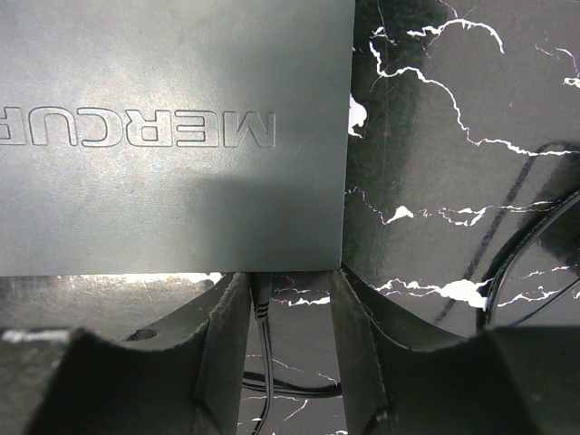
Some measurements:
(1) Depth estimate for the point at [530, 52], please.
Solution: 14.1 centimeters
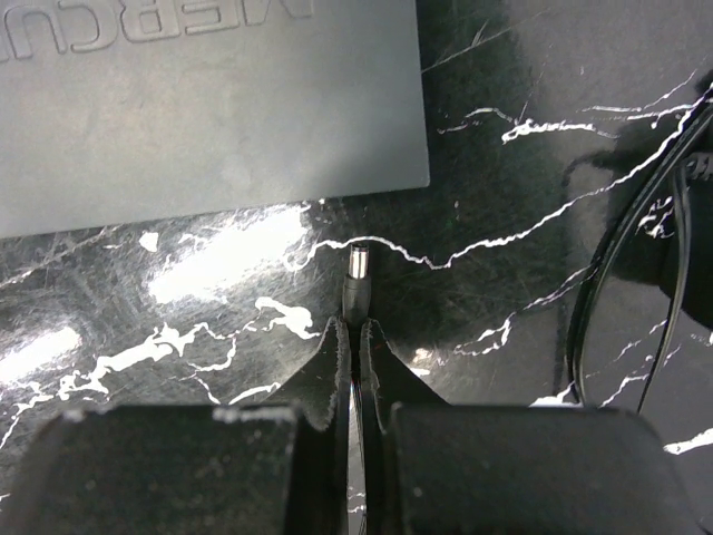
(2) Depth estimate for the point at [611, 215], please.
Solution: 13.9 centimeters
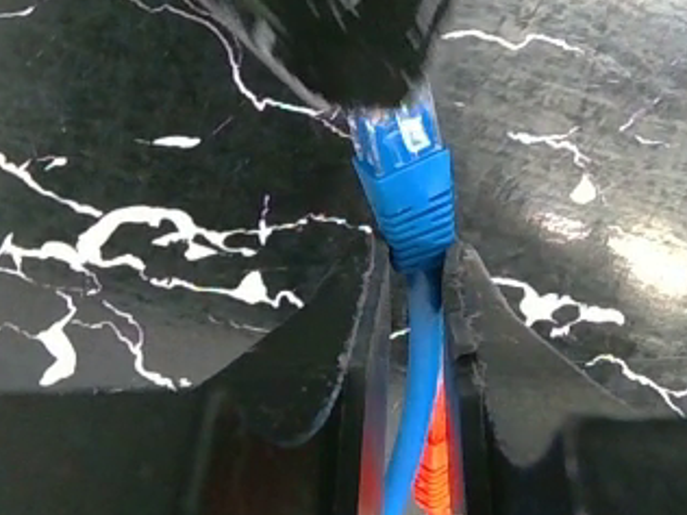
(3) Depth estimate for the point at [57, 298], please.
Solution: 21.2 centimeters
